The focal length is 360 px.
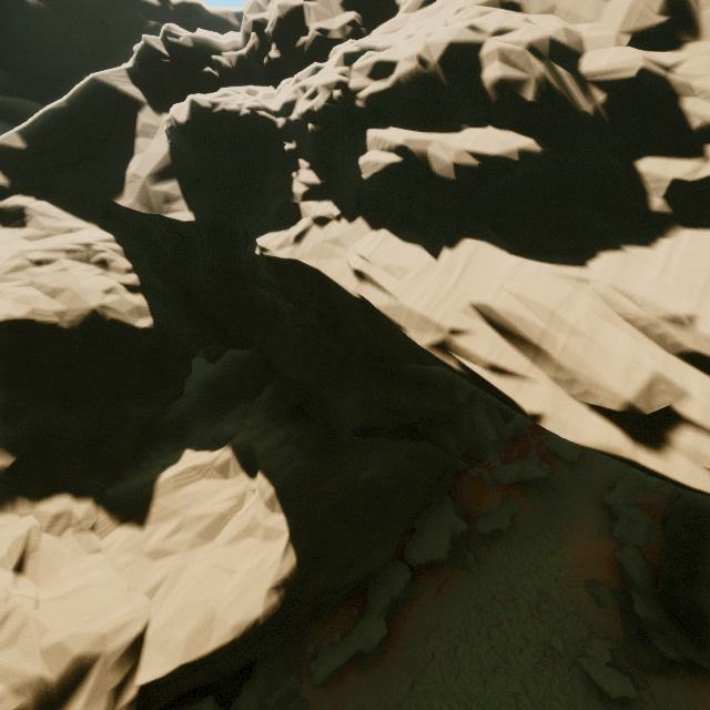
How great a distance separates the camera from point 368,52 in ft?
42.0

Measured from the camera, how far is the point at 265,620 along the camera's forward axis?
36.3ft

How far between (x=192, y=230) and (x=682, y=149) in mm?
17614

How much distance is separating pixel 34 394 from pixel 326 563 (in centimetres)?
1209

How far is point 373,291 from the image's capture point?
10750 mm

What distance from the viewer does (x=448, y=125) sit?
10828 mm

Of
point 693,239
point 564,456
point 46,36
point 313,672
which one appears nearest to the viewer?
point 693,239

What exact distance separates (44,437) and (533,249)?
54.0 ft

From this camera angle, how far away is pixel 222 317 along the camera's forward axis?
1889 centimetres

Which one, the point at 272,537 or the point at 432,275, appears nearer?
the point at 432,275

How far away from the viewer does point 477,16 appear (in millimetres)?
12688

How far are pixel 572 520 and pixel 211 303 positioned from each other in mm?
24335

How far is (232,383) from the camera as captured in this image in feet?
54.4

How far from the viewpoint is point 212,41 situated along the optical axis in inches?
820

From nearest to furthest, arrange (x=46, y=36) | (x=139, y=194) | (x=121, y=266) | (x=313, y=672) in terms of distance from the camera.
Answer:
(x=313, y=672)
(x=121, y=266)
(x=139, y=194)
(x=46, y=36)

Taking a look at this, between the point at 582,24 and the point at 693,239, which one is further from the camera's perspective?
the point at 582,24

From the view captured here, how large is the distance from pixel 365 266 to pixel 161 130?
1503cm

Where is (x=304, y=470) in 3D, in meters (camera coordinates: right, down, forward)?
(-2.03, 4.66, 14.28)

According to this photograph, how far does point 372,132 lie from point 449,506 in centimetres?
1855

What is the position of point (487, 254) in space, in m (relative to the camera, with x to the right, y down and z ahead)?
(3.50, -2.65, 9.37)

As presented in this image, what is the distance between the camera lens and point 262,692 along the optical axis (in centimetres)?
1202

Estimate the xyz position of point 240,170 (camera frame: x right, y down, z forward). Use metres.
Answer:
(-5.38, -8.66, 16.64)

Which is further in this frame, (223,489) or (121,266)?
(121,266)
